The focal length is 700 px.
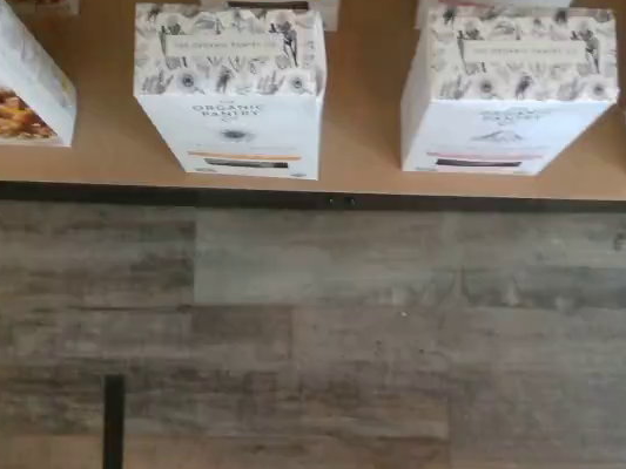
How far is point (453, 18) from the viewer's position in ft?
1.55

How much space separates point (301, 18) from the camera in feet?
1.52

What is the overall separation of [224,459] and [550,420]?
0.31 metres

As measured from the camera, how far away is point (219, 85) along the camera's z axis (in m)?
0.46

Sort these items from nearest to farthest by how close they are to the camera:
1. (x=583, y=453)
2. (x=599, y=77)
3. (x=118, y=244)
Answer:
(x=599, y=77) < (x=583, y=453) < (x=118, y=244)

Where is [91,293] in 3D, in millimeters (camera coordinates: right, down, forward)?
(-217, 58, 695)

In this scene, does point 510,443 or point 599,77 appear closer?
point 599,77

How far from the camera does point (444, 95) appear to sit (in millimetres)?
465

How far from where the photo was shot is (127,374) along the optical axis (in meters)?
0.68

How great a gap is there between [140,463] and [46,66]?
36.4 cm

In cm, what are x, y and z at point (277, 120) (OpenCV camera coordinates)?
(-2.5, -8.1, 50.3)

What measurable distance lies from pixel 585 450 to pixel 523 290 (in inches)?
6.24

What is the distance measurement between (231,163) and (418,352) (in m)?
0.25

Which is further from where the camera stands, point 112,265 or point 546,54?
point 112,265

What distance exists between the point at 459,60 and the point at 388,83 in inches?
7.67

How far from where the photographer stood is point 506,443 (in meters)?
0.66

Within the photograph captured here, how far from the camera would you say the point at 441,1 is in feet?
2.00

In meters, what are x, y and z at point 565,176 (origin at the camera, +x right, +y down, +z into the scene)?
(0.227, -0.052, 0.640)

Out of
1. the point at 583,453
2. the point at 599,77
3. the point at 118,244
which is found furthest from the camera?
the point at 118,244

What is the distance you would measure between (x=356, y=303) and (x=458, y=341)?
10.5 centimetres

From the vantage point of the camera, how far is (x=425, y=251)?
2.294 feet

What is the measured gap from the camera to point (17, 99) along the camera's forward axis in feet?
1.77
